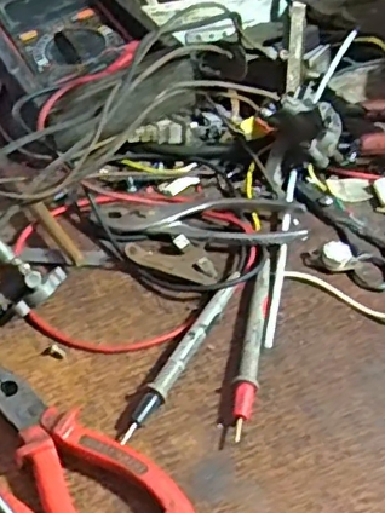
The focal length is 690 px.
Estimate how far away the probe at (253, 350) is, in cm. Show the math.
Opposite edges: (261, 267), (239, 441)
Physical size ≈ 9.5 cm
Apparent size = √((261 − 239)² + (441 − 267)²) = 175 px
Distance = focal length × physical size / apparent size = 690 × 9.5 / 175 = 37.5 cm
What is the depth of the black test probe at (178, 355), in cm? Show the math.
Opposite edges: (223, 288), (121, 445)
Physical size ≈ 9.9 cm
Apparent size = √((223 − 121)² + (445 − 288)²) = 187 px
Distance = focal length × physical size / apparent size = 690 × 9.9 / 187 = 36.5 cm
